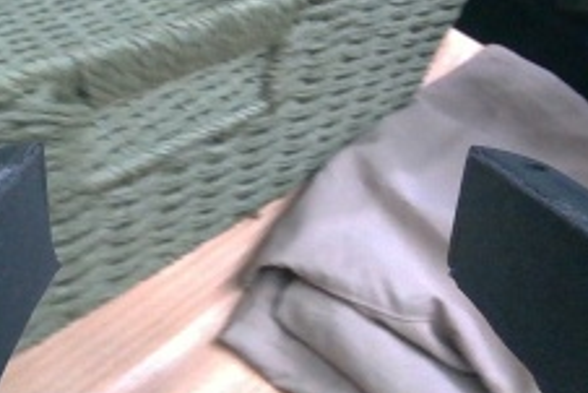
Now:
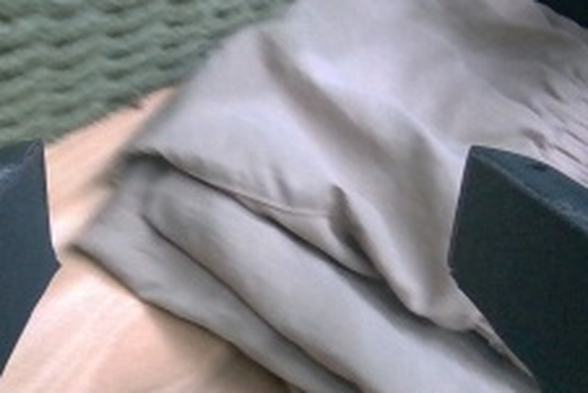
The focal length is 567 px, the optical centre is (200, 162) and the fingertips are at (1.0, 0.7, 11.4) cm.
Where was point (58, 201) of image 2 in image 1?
[201, 301]
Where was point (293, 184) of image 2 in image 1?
[401, 295]
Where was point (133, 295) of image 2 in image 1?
[269, 383]
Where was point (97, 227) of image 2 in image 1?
[236, 324]
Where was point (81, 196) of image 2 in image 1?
[219, 296]
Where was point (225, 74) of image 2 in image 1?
[332, 193]
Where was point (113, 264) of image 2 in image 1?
[252, 356]
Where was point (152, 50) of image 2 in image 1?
[271, 174]
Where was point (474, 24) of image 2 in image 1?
[542, 134]
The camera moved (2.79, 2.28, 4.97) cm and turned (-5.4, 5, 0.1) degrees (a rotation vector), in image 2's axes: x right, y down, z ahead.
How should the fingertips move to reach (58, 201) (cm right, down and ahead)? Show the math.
Same point in image 1: (201, 301)
Lens distortion: small
Without the rotation = (201, 301) rotated by (5.4, -5, -0.1) degrees = (152, 246)
Parallax in x = 152 - 58 = 94 px
Pixels from centre = 152 - 200 = -48 px
Depth = (focal length · move right - pixels from centre · move ahead) / parallax = (567 · 2.79 - (-48) · 4.97) / 94 = (1581.93 - (-238.56)) / 94 = 1820.49 / 94 = 19.4 cm
Right of the camera = (x - centre x) · depth / focal length = (58 - 200) · 19.4 / 567 = -4.9 cm
Down from the camera = (y - centre y) · depth / focal length = (201 - 162) · 19.4 / 567 = 1.3 cm
From the fingertips = (right, down, depth) - fingertips = (-4.9, 1.3, 19.4) - (1.0, 0.7, 11.4) = (-5.9, 0.6, 8.0) cm
Would closing now pinch that exact spot? no
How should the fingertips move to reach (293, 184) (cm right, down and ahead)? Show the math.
Same point in image 1: (401, 295)
Lens distortion: small
Without the rotation = (401, 295) rotated by (5.4, -5, -0.1) degrees = (344, 237)
Parallax in y = 237 - 184 = 53 px
Pixels from centre = 237 - 162 = 75 px
Depth = (focal length · move down - pixels from centre · move ahead) / parallax = (567 · 2.28 - 75 · 4.97) / 53 = (1292.76 - 372.75) / 53 = 920.01 / 53 = 17.4 cm
Right of the camera = (x - centre x) · depth / focal length = (293 - 200) · 17.4 / 567 = 2.9 cm
Down from the camera = (y - centre y) · depth / focal length = (184 - 162) · 17.4 / 567 = 0.7 cm
From the fingertips = (right, down, depth) - fingertips = (2.9, 0.7, 17.4) - (1.0, 0.7, 11.4) = (1.9, 0.0, 6.0) cm
Would closing now pinch that exact spot? no
